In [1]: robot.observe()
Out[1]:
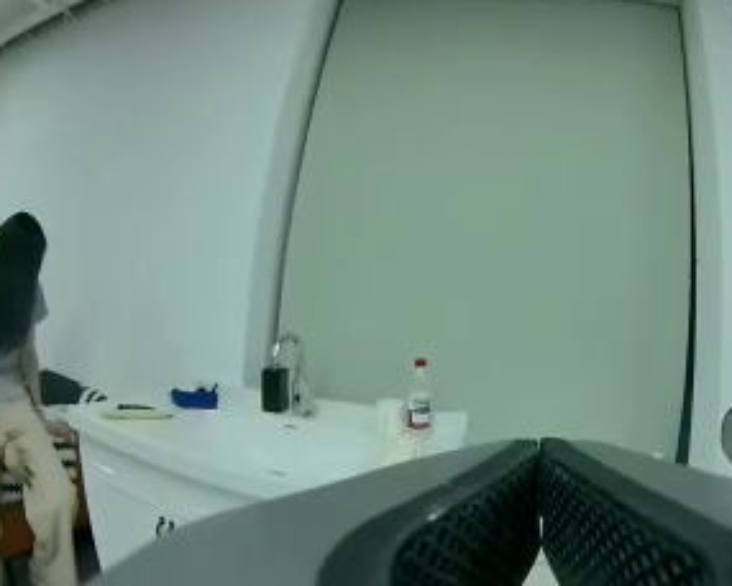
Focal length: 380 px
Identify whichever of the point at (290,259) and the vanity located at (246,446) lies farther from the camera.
The point at (290,259).
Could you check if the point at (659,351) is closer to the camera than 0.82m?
No.
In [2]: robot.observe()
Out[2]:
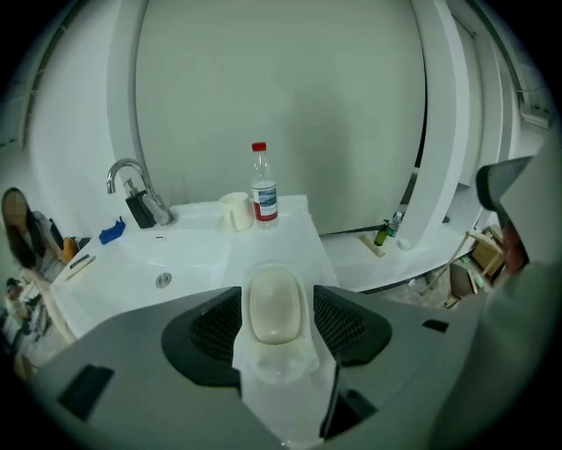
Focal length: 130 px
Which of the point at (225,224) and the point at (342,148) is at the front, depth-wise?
The point at (225,224).
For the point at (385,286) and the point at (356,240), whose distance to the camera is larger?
The point at (356,240).
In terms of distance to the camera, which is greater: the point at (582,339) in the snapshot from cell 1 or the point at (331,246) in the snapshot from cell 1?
The point at (331,246) in the snapshot from cell 1.
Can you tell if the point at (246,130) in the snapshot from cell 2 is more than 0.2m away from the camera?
Yes.
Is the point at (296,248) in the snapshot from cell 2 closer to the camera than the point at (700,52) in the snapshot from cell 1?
Yes.
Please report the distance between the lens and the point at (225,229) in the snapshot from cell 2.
Roughly 0.40m.
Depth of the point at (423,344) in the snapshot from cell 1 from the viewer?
Roughly 1.52m.
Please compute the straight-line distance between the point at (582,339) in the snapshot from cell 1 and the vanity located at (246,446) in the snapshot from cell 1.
Roughly 1.20m.
